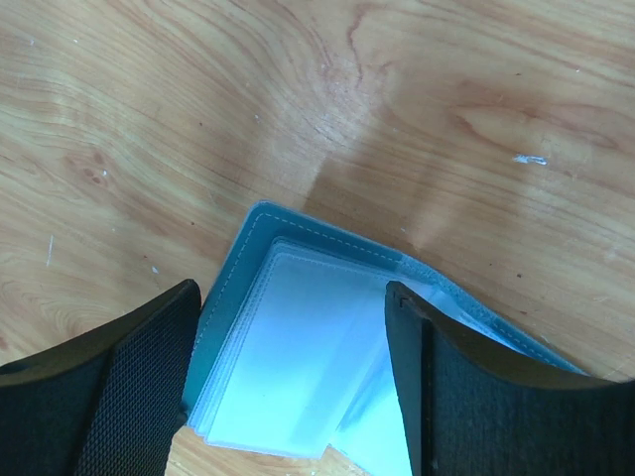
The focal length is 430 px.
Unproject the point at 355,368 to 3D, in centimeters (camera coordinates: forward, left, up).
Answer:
(16.9, -1.5, -5.2)

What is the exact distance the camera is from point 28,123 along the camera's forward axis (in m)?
0.202

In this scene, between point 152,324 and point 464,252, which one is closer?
point 152,324

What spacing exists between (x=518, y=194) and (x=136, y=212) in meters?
0.162

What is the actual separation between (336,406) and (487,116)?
12.3 centimetres

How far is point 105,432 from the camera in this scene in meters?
0.078

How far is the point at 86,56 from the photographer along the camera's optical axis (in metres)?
0.177

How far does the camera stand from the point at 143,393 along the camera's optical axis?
96mm

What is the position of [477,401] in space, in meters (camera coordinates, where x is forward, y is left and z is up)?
(0.068, -0.025, -0.026)

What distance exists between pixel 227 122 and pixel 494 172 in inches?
3.93

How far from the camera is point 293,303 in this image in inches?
5.86

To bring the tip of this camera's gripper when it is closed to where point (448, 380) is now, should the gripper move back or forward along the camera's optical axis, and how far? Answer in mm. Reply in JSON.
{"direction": "back", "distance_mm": 68}

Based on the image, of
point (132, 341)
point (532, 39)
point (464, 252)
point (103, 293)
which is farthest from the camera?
point (103, 293)

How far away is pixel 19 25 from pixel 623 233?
0.250 metres

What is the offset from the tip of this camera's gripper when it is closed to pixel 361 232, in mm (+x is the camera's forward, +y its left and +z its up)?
(16, -26, 21)

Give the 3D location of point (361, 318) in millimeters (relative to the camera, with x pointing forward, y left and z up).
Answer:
(158, -16, -30)

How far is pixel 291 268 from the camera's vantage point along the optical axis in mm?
142

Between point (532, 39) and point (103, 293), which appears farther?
point (103, 293)

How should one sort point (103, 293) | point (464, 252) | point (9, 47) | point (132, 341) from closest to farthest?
point (132, 341)
point (464, 252)
point (9, 47)
point (103, 293)

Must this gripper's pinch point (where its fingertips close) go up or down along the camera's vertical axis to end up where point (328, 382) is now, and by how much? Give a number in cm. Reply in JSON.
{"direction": "down", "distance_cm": 3.8}

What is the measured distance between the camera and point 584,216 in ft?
0.449

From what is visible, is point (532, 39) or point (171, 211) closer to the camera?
point (532, 39)

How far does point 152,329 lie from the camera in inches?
3.97

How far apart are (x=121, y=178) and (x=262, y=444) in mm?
133

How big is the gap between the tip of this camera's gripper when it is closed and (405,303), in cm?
4.5

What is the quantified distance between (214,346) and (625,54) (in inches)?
6.11

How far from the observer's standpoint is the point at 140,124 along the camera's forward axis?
181 mm
